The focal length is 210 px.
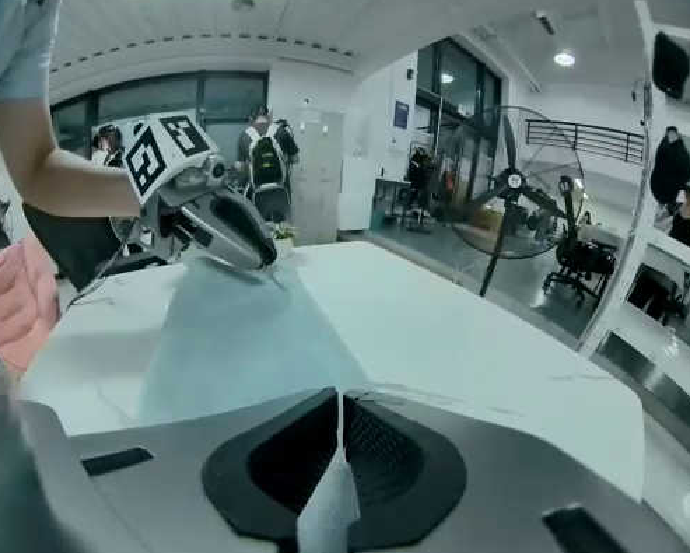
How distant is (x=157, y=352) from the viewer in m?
0.17

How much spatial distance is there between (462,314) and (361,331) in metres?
0.17

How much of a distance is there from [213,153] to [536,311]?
1893mm

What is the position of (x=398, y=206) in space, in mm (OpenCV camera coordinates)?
(959, -1268, 3689)

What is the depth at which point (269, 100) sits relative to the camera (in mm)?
2254

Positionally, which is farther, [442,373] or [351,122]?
[351,122]

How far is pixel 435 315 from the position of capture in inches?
11.56

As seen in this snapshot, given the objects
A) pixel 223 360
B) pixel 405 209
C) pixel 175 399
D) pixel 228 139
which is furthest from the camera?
pixel 405 209

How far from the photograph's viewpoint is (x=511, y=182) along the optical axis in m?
0.81

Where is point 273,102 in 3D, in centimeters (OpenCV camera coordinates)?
(-92.7, -230.8, 229.3)

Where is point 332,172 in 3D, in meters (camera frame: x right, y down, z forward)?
(-0.159, -1.345, 2.602)

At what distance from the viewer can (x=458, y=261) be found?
207.2cm

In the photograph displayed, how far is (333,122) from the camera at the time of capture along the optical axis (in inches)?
91.69

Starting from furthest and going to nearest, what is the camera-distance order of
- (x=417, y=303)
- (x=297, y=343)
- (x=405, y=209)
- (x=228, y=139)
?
(x=405, y=209) → (x=228, y=139) → (x=417, y=303) → (x=297, y=343)

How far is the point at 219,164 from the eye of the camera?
206 mm

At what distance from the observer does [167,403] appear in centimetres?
12.8

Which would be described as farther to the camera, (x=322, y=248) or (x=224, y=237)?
(x=322, y=248)

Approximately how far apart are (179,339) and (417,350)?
27.0 centimetres

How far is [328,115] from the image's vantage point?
2.26 metres

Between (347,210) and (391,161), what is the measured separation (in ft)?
4.29

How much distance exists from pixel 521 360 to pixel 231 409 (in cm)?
31.9

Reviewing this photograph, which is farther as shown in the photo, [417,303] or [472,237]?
[472,237]

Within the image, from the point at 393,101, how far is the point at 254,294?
12.947ft
